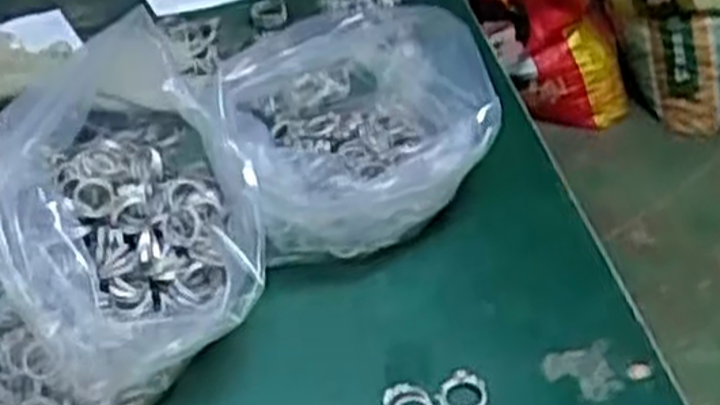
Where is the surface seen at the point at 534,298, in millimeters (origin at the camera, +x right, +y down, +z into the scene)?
(83, 45, 506)

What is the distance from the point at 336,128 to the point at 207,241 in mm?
148

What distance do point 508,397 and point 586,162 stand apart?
4.589 ft

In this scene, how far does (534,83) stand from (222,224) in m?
1.478

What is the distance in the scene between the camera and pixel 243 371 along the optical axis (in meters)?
0.478

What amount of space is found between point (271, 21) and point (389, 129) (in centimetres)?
18.9

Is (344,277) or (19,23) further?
(19,23)

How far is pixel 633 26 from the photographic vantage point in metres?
1.867

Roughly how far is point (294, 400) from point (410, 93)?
0.662 ft

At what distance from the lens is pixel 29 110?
1.915 feet

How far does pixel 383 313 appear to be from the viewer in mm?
506

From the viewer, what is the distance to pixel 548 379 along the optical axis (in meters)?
0.470

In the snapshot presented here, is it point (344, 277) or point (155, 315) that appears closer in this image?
point (155, 315)

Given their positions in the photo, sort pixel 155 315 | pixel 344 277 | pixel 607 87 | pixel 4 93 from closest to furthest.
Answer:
pixel 155 315 < pixel 344 277 < pixel 4 93 < pixel 607 87

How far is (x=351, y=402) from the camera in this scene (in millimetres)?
467

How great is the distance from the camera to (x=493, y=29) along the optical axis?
1.819m

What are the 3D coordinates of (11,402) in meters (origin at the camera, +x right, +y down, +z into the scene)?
(-0.149, 0.085, 0.455)

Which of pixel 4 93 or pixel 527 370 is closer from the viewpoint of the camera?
pixel 527 370

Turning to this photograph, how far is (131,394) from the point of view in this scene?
1.459ft

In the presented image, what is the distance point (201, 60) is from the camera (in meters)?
0.689

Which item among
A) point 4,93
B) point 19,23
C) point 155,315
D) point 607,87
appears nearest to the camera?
point 155,315

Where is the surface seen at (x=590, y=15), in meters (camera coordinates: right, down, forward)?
(0.408, -0.331, 1.840)

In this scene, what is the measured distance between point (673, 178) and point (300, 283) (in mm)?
1369
